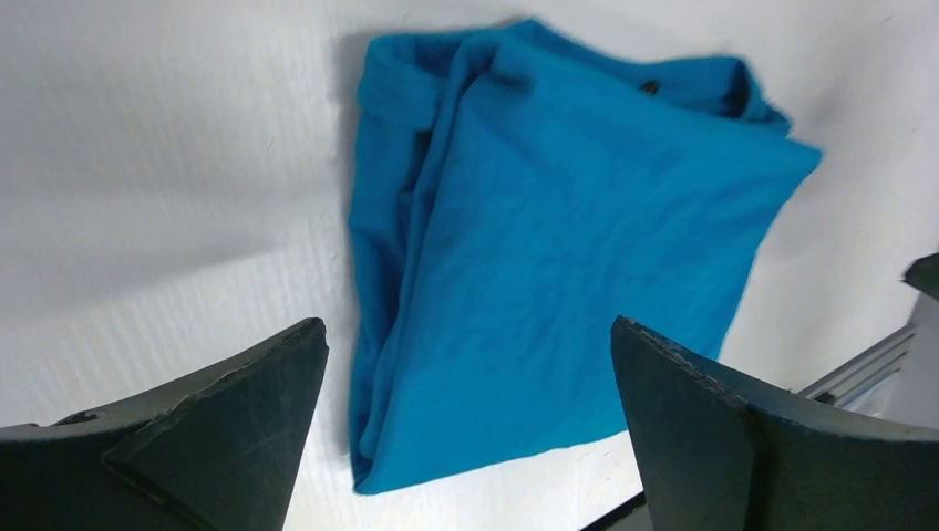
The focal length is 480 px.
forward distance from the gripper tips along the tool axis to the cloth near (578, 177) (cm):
8.7
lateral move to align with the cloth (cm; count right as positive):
5.0
